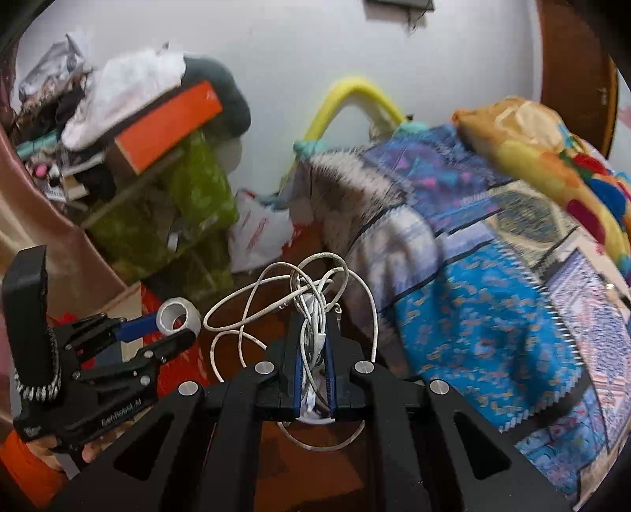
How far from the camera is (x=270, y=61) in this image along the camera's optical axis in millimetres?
724

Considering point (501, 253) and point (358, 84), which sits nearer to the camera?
point (501, 253)

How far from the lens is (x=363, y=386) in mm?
71

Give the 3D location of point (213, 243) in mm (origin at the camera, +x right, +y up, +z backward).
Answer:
(-341, 63, -827)

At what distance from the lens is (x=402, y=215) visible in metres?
0.319

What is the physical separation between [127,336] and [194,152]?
1.568 feet

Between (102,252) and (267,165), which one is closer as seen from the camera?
(102,252)

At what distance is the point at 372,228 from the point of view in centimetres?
33.8

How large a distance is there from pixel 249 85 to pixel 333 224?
0.754 metres

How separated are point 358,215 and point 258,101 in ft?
2.613

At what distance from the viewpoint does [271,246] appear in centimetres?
95.1

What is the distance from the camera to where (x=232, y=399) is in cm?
6.2

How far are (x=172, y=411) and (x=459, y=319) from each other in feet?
0.995

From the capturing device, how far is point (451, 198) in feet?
1.130

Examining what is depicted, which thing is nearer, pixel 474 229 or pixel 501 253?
pixel 501 253

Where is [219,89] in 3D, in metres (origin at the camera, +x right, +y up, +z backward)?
(-0.269, 0.521, -0.572)

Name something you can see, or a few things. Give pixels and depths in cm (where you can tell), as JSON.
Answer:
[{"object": "colourful quilt", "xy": [552, 157]}, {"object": "tape roll", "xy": [176, 315], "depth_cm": 19.6}, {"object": "tangled white cable", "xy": [318, 321]}]

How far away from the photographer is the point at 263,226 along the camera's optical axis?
2.929ft
